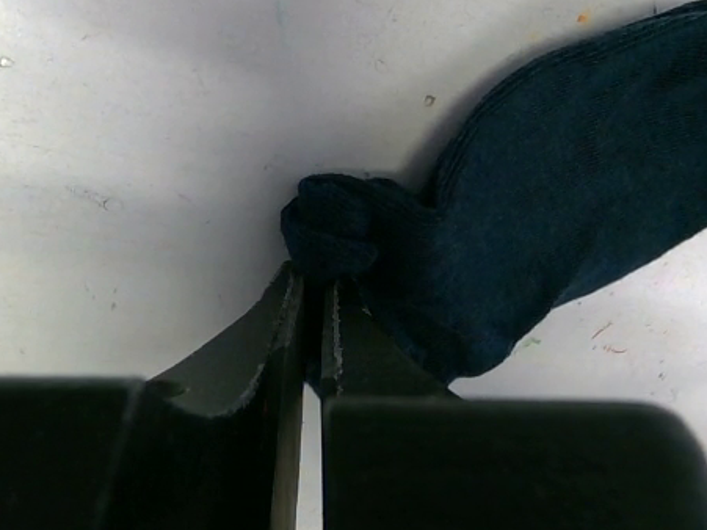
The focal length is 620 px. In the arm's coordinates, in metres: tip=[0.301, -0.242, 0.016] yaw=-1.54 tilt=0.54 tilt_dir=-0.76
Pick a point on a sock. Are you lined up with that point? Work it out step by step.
Sock: at (657, 126)
Going straight down, the gripper lands at: (308, 259)
Error right in the picture ≈ 0.095 m
Error up in the picture ≈ 0.028 m
Picture right, in the arm's axes = (cos(yaw), sin(yaw)) = (cos(-1.54), sin(-1.54)) = (0.031, -1.000)
Picture up, in the arm's axes = (-sin(yaw), cos(yaw)) = (1.000, 0.031)
Move = error right × picture right + error up × picture up = 0.095 × (0.031, -1.000) + 0.028 × (1.000, 0.031) = (0.031, -0.094) m
Goal = tip + move = (0.301, -0.242) + (0.031, -0.094) = (0.332, -0.336) m
Distance to move = √(0.031² + (-0.094)²) = 0.099 m
Lined up (within 0.02 m)? 0.099 ≥ 0.02, so no
